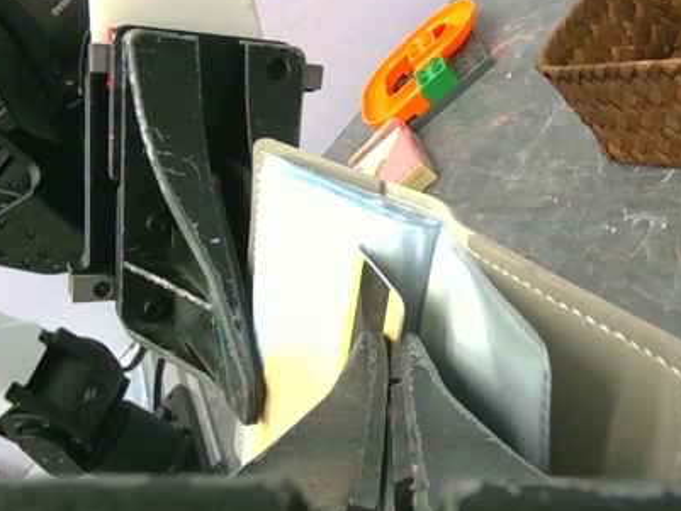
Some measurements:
Prompt: Which is the more faraway one, the thin yellowish card at <391, 311> or the spot at pixel <145, 168>?
Response: spot at pixel <145, 168>

Prompt: Estimate, in the real 3D scene, the distance from the thin yellowish card at <391, 311> to the spot at pixel <476, 67>. Answer in mm. Digits only.
Response: 530

Prompt: How do the spot at pixel <420, 280> and the holder at <625, 379> compare, which is closer to the camera?
Response: holder at <625, 379>

